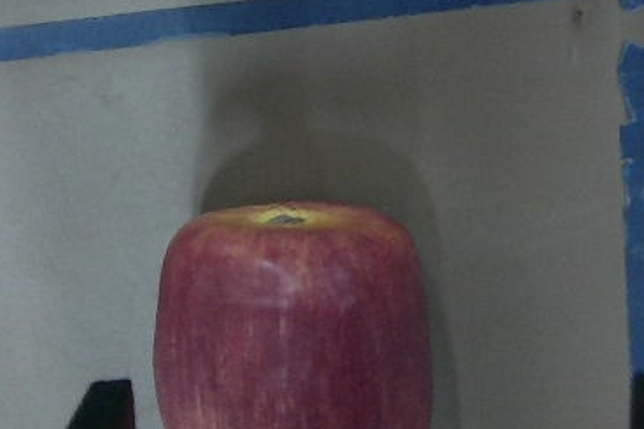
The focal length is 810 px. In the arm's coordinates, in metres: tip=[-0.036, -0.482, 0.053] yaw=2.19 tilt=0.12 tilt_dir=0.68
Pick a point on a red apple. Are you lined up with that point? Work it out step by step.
Red apple: at (293, 335)
Where the gripper would land: (368, 330)
Error right in the image: about -0.017 m
Error up in the image: about 0.001 m
Image right, in the arm's axes = (cos(yaw), sin(yaw)) = (cos(2.19), sin(2.19)) = (-0.580, 0.814)
Image up, in the arm's axes = (-sin(yaw), cos(yaw)) = (-0.814, -0.580)
Move = error right * image right + error up * image up = -0.017 * (-0.580, 0.814) + 0.001 * (-0.814, -0.580) = (0.009, -0.014) m
Goal = tip + move = (-0.036, -0.482) + (0.009, -0.014) = (-0.027, -0.496) m
Length of the move = sqrt(0.009^2 + (-0.014)^2) = 0.017 m
Lined up (within 0.02 m)? 0.017 < 0.02, so yes
